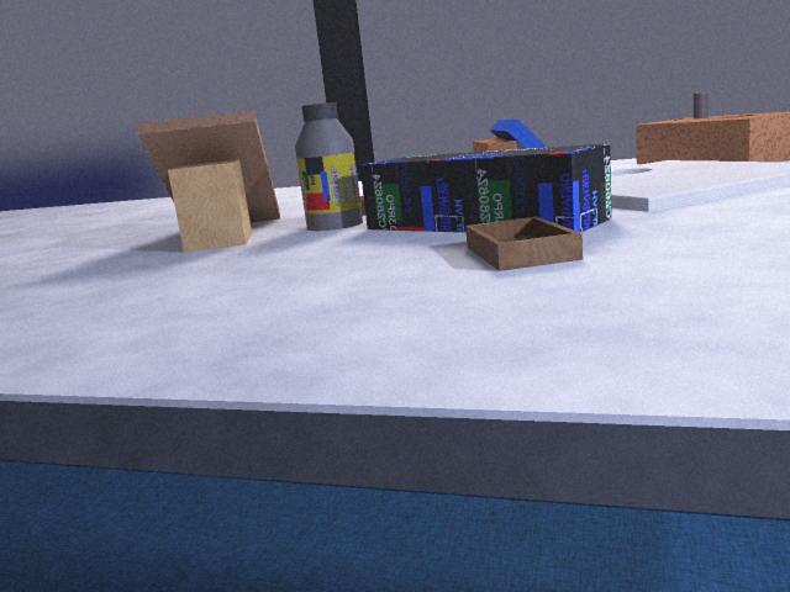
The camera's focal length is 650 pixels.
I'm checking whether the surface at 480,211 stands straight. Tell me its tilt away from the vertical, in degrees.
0
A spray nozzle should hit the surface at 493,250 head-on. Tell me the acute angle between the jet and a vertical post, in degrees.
89
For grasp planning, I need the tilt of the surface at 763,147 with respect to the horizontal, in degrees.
90
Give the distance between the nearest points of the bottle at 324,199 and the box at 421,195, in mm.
27
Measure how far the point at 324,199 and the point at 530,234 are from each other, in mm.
205
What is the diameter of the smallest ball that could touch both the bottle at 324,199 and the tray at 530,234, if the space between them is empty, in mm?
170
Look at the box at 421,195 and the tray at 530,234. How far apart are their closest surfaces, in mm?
11
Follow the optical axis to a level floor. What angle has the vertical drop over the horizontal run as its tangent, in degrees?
15
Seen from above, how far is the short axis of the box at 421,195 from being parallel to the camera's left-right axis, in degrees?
48
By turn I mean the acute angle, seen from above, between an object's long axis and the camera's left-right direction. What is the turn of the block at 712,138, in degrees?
68
